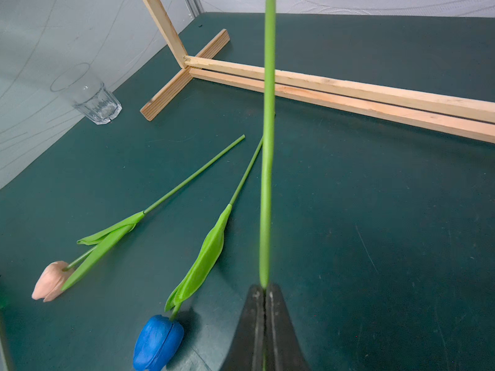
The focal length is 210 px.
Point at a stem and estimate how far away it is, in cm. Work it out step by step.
Position in the image: (161, 200)
Edges: (144, 213), (244, 136)
Span in pixels = √((244 − 144)² + (213 − 136)²) = 126 px
Actual span ≈ 18.3 cm
Depth = focal length × actual span ÷ span in pixels = 210 × 18.3 ÷ 126 = 30.5 cm
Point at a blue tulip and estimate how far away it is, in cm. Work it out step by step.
Position in the image: (161, 335)
Edges: (138, 337), (174, 353)
Span in pixels = √((174 − 138)² + (353 − 337)²) = 39 px
Actual span ≈ 3.5 cm
Depth = focal length × actual span ÷ span in pixels = 210 × 3.5 ÷ 39 = 18.8 cm
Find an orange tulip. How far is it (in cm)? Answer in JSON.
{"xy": [48, 287], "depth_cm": 25.2}
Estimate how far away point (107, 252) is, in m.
0.283
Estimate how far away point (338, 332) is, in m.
0.180
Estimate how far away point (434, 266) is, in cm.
18.8
